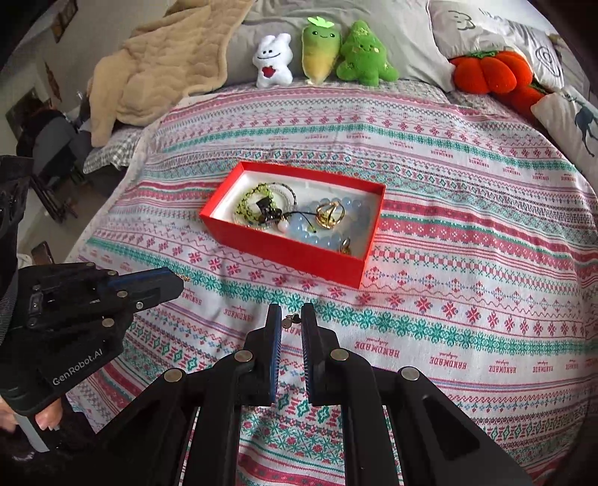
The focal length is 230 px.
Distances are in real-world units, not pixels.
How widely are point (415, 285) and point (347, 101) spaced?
0.358 m

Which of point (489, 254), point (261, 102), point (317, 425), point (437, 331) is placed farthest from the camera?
point (261, 102)

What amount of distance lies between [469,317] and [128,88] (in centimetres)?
126.7

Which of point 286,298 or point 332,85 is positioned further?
point 332,85

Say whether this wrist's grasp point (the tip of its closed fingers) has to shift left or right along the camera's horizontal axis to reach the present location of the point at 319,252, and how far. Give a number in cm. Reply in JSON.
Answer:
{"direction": "right", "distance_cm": 2.1}

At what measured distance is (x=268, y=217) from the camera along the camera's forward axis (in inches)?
8.98

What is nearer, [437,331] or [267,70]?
[437,331]

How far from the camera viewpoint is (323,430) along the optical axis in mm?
143

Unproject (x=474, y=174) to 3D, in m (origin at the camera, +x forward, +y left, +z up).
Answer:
(0.263, -0.285, 0.123)

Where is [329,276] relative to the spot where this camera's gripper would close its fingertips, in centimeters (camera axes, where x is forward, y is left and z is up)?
(9.4, -3.5, 1.3)

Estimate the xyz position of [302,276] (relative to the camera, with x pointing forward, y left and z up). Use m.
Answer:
(0.236, -0.011, -0.025)

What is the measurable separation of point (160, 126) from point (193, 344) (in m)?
0.644

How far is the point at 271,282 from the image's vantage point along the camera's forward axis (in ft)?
0.759

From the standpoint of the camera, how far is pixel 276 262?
254mm

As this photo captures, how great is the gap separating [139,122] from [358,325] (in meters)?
1.071

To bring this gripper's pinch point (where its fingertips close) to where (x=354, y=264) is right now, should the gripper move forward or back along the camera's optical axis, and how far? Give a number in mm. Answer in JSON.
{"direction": "forward", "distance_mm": 55}

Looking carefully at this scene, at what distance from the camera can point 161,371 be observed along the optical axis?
0.623 ft

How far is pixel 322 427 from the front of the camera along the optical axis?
145 millimetres

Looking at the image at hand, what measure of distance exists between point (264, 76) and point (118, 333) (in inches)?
27.65

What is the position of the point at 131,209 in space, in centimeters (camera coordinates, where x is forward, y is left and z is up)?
(35.1, 30.3, 8.2)

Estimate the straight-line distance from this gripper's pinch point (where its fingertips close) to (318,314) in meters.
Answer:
0.082

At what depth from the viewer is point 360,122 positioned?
1.097ft

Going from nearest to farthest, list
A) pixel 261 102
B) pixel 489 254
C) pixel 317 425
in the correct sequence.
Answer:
1. pixel 317 425
2. pixel 489 254
3. pixel 261 102

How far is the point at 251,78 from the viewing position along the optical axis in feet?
1.965

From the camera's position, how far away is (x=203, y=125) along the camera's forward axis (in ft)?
1.518

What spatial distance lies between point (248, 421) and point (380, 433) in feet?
0.541

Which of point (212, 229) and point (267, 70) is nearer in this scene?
point (212, 229)
